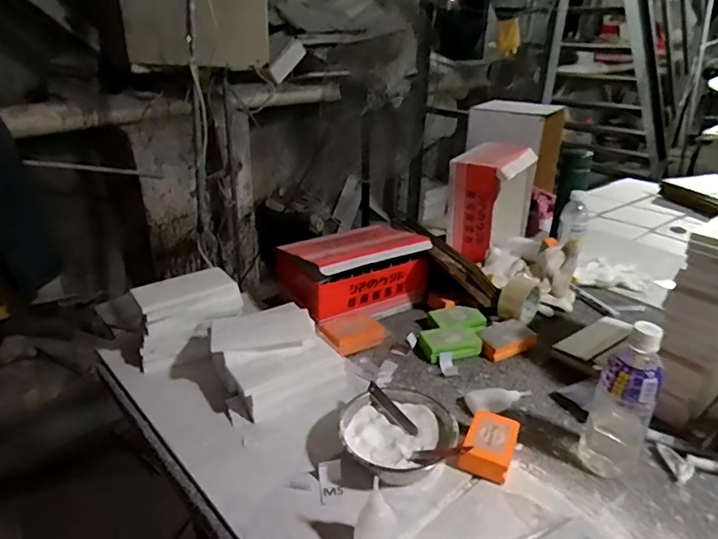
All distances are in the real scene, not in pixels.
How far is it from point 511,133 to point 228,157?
103.0 cm

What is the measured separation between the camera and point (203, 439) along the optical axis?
2.294 ft

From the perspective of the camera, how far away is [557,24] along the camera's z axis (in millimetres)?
2014

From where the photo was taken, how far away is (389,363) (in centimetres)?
82.8

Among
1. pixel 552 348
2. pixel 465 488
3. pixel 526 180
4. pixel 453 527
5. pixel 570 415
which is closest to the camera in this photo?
pixel 453 527

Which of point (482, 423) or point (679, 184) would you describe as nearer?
point (482, 423)

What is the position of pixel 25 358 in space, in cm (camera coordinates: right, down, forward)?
(-144.3, 38.6, 220.8)

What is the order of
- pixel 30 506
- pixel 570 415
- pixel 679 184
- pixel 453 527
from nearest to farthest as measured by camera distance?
pixel 453 527, pixel 570 415, pixel 30 506, pixel 679 184

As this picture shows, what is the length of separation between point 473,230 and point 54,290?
185.3cm

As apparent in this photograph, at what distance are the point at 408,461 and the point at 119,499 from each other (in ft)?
4.668

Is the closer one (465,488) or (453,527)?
(453,527)

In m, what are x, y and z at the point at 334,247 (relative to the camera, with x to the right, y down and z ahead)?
(-0.045, -0.041, 0.956)

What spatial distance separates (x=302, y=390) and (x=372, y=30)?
6.334 feet

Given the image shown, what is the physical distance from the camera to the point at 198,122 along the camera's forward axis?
4.280 ft

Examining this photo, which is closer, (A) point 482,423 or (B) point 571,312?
(A) point 482,423

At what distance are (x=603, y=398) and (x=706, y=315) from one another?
17.5cm

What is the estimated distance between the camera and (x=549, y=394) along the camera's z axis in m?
0.776

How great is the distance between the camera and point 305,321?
2.614 ft

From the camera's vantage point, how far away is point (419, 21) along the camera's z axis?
2337 mm

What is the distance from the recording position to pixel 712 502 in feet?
1.997

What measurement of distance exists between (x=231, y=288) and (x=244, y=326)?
0.090 metres

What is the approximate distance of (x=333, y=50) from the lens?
6.738 feet

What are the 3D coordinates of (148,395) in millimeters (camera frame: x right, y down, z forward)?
(-329, 196, 799)
